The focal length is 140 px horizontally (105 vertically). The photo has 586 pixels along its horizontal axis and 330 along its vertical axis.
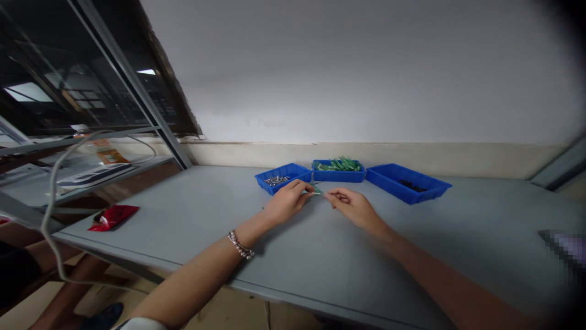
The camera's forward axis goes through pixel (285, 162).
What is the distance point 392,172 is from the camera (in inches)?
16.09

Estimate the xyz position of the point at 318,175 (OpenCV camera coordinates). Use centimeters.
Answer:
(9.9, 5.3, 41.8)

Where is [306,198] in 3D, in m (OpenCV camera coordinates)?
(0.041, 0.093, 0.273)

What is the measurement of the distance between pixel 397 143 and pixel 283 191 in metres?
0.390

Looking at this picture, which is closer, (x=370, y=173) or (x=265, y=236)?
(x=265, y=236)

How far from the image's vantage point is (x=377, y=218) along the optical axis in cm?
21.9

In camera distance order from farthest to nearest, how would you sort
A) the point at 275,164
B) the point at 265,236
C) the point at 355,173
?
1. the point at 275,164
2. the point at 355,173
3. the point at 265,236

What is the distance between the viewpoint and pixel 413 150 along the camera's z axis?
0.403m

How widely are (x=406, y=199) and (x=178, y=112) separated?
2.643 ft

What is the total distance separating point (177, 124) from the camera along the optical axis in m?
0.581

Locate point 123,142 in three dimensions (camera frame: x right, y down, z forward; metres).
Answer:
(-0.866, -0.133, 0.752)

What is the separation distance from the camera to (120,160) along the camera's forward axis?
0.554m

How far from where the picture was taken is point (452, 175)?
41.5cm

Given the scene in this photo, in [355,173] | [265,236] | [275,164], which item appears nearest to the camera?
[265,236]

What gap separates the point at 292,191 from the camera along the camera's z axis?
24.8 centimetres

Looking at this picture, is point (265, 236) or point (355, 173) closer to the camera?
point (265, 236)

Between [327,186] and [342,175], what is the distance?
0.060 metres

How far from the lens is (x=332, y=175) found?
410mm

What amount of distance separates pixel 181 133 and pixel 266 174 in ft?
1.539

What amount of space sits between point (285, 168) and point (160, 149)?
662 mm

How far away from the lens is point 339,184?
417mm

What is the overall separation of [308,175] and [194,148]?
51.5 cm
